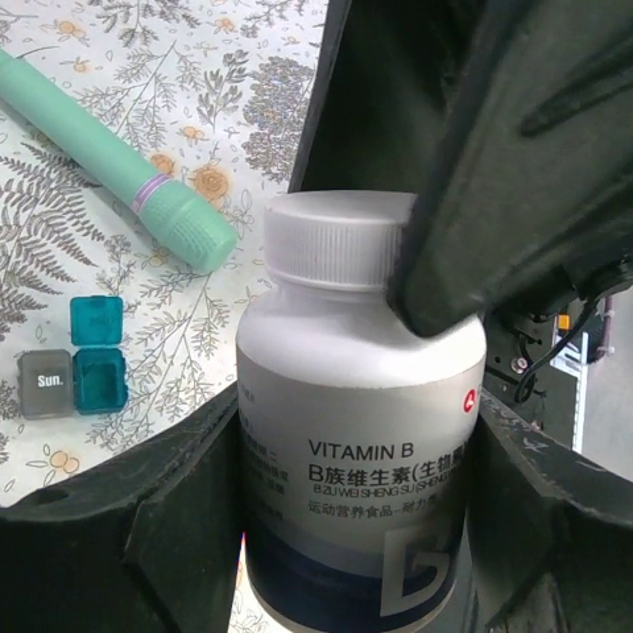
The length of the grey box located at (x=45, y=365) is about 1.6 in.
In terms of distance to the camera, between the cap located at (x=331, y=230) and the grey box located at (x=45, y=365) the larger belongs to the grey box.
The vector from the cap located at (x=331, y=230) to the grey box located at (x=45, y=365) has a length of 11.9 in.
